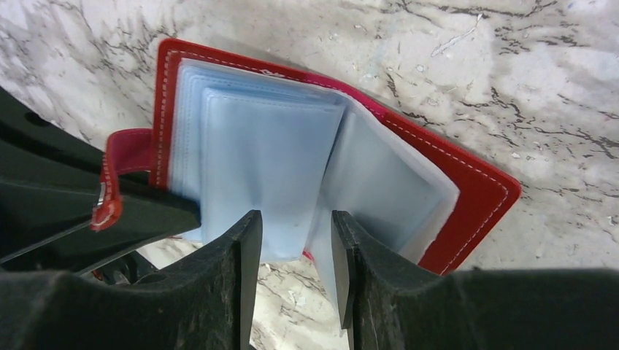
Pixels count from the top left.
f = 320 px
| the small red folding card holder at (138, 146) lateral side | Left. |
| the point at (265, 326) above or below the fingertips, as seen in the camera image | Below. |
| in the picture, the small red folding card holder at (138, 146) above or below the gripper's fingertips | Above. |
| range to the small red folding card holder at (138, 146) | 5.4 inches. |
